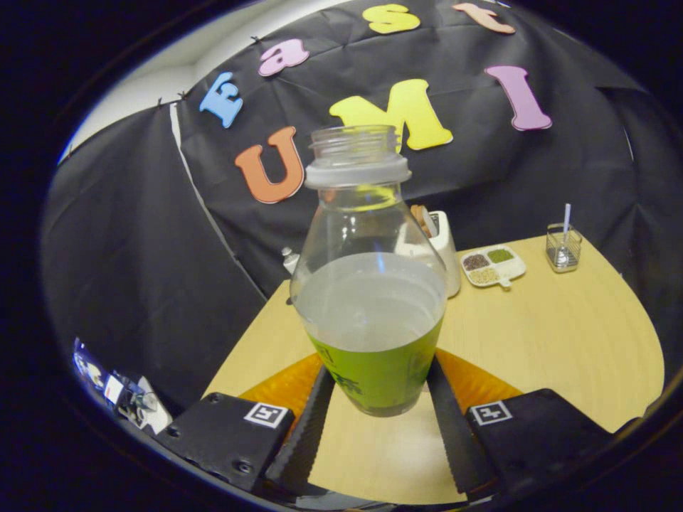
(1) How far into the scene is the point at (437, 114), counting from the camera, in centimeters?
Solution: ~50.8 cm
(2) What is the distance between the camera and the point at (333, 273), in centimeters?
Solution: ~8.1 cm
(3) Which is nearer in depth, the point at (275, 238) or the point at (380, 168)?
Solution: The point at (380, 168)
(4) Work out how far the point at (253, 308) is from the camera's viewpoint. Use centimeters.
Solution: ~111.6 cm
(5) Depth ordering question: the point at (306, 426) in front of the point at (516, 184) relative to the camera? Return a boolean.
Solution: True
